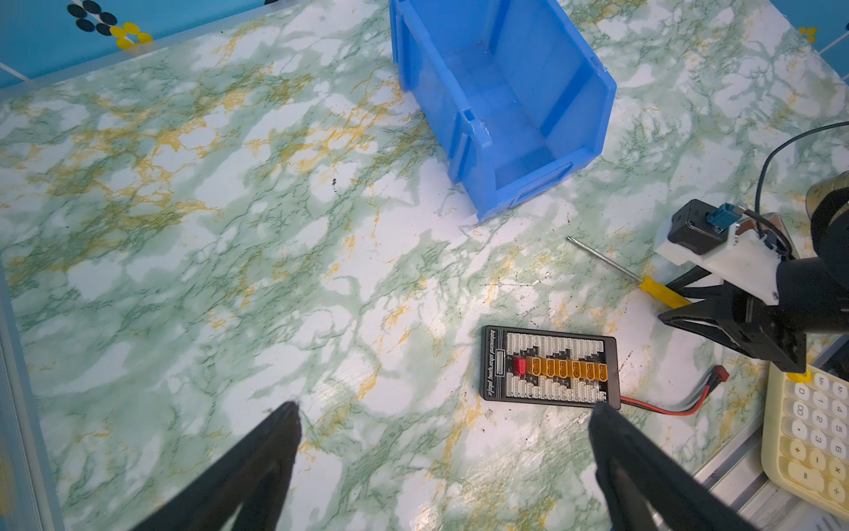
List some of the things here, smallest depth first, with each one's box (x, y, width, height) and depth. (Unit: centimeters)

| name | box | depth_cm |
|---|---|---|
| black charging board | [480, 326, 140, 83] | 29.2 |
| blue plastic bin | [390, 0, 226, 220] | 39.7 |

